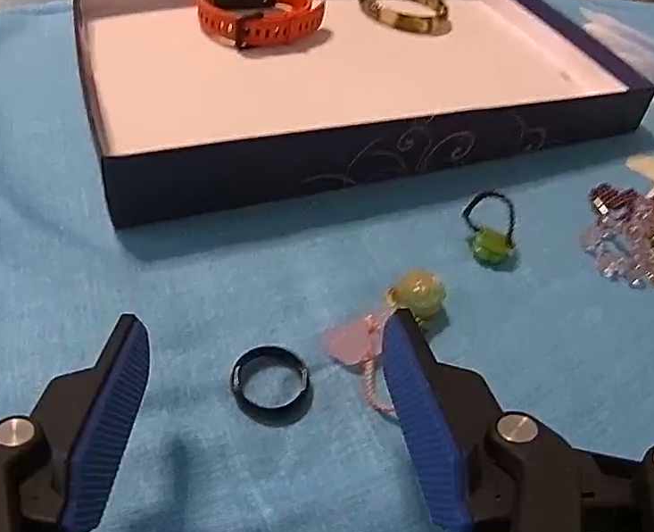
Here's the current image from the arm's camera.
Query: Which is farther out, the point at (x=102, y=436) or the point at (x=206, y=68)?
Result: point at (x=206, y=68)
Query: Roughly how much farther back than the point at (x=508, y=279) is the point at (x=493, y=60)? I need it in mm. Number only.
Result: 116
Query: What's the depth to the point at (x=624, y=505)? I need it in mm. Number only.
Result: 70
